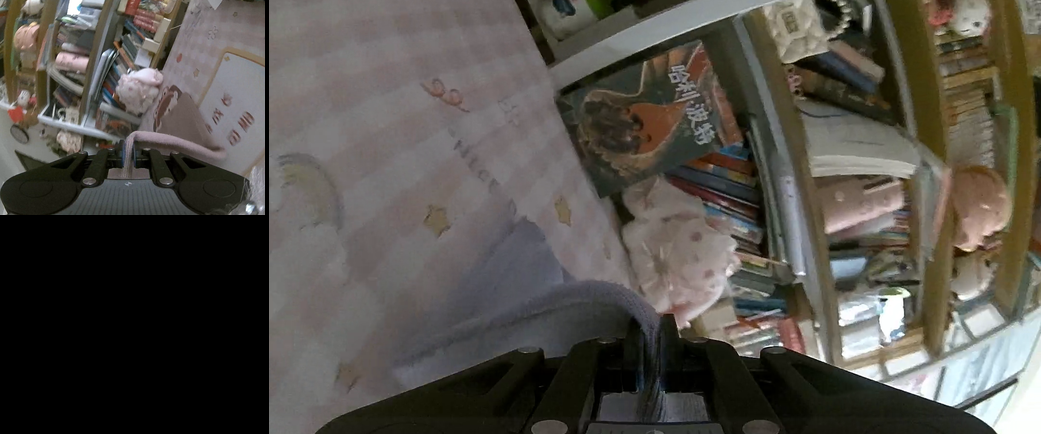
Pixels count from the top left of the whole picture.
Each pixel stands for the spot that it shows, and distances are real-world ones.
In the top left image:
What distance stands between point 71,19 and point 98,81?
0.337m

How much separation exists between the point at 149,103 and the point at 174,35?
1.110ft

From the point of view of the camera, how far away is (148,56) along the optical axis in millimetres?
602

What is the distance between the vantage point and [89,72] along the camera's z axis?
0.575 m

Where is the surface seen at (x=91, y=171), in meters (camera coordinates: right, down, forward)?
(-0.022, 0.035, 0.063)

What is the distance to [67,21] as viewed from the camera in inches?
16.23

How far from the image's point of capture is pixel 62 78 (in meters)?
0.558

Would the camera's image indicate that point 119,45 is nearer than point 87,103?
Yes

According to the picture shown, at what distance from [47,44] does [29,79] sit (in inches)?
11.02

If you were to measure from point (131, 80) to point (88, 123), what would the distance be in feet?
1.561

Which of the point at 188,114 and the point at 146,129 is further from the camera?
the point at 146,129

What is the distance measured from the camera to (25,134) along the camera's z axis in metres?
1.127

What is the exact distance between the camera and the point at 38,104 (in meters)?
0.672

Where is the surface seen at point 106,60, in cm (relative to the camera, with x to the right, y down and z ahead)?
(-11.5, -21.8, 56.4)

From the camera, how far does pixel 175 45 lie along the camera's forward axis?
18.87 inches

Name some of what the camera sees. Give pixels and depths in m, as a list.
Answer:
- fluffy pink plush (140,90): 0.541 m

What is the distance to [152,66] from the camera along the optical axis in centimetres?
59.1

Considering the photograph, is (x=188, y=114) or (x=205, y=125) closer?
(x=205, y=125)
